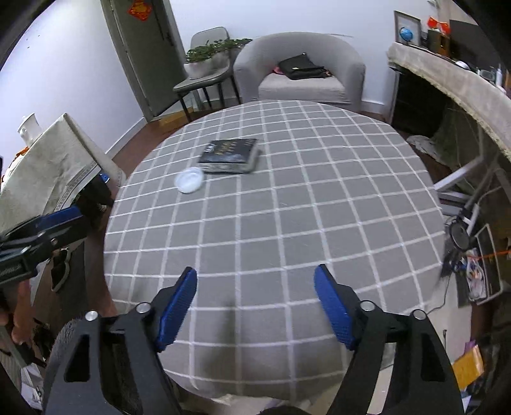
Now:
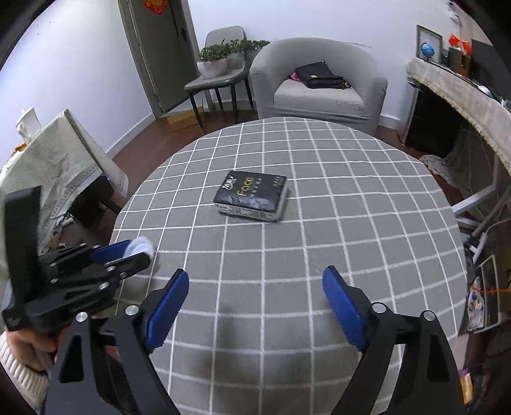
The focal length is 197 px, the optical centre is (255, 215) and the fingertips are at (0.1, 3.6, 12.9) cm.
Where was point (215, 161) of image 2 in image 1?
[201, 139]
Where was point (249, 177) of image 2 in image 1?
[226, 142]
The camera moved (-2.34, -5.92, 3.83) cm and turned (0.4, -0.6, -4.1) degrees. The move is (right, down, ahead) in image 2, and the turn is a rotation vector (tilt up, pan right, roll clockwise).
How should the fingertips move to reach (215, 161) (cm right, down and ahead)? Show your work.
In image 1: (201, 139)
Lens distortion: too large to triangulate
Depth by eye ≈ 29.4 cm
Right of the camera ≈ -6.2 cm
Down from the camera ≈ -8.4 cm
Offset = (right, down, depth) − fingertips = (-6.2, -8.4, 29.4) − (0.1, 3.6, 12.9) = (-6.3, -12.0, 16.5) cm
Would closing now pinch that exact spot? no
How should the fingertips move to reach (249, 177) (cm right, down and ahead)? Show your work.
In image 1: (226, 142)
Lens distortion: too large to triangulate
Depth by eye ≈ 22.4 cm
Right of the camera = (x − centre x) × depth / focal length = (249 − 255) × 22.4 / 197 = -0.7 cm
Down from the camera = (y − centre y) × depth / focal length = (177 − 215) × 22.4 / 197 = -4.3 cm
Offset = (right, down, depth) − fingertips = (-0.7, -4.3, 22.4) − (0.1, 3.6, 12.9) = (-0.8, -7.9, 9.5) cm
Would closing now pinch that exact spot? no
